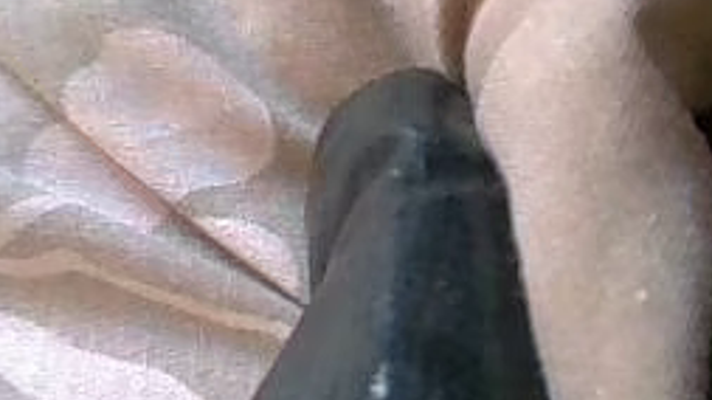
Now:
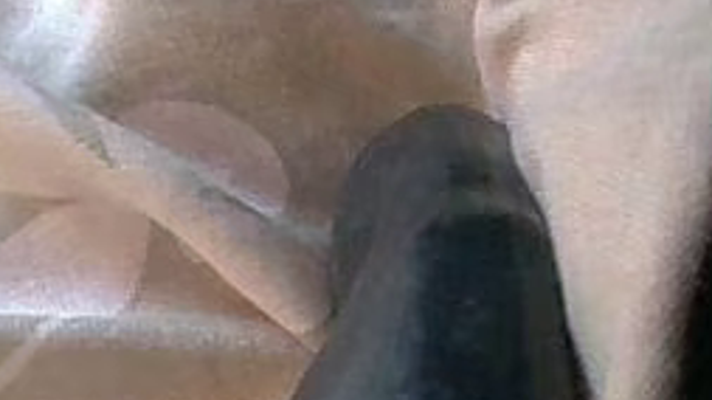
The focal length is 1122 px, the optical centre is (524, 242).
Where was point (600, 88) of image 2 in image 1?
moved
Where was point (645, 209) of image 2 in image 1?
moved
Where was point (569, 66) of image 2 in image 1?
moved
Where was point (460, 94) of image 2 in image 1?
moved
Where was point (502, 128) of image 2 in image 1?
moved
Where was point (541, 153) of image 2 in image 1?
moved
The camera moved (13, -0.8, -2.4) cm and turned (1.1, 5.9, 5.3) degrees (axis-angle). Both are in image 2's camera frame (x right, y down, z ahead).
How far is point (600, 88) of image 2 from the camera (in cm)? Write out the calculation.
In image 1: it moved, so can't triangulate
Depth by eye ≈ 7.3 cm
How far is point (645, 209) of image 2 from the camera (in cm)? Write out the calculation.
In image 1: it moved, so can't triangulate
Depth by eye ≈ 6.1 cm
